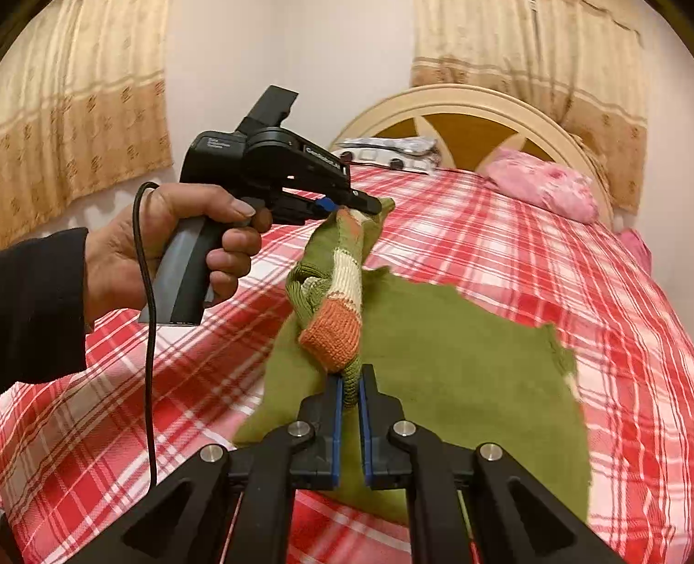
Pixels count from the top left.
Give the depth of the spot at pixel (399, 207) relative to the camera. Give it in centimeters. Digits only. 51.3
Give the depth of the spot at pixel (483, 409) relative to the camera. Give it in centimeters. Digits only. 16.8
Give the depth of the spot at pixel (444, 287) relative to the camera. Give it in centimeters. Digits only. 28.5
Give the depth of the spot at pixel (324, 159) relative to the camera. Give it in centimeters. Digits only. 16.0
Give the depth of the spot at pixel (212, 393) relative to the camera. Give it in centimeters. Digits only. 17.7
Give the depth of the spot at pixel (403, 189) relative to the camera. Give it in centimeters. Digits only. 63.4
